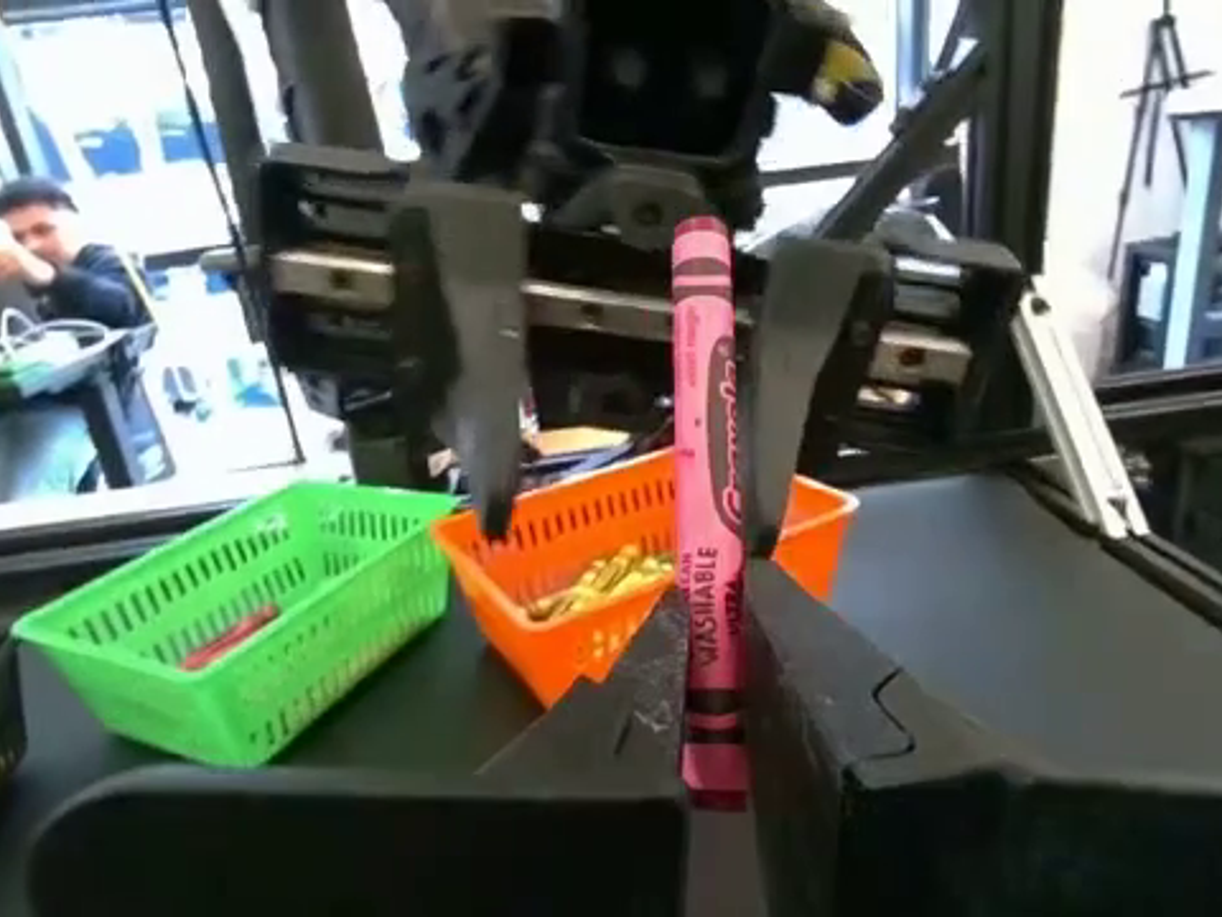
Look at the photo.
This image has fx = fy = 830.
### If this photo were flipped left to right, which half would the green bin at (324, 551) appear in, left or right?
right

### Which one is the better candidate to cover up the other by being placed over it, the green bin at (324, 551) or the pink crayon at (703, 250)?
the green bin

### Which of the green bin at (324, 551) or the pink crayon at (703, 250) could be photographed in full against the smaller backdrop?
the pink crayon

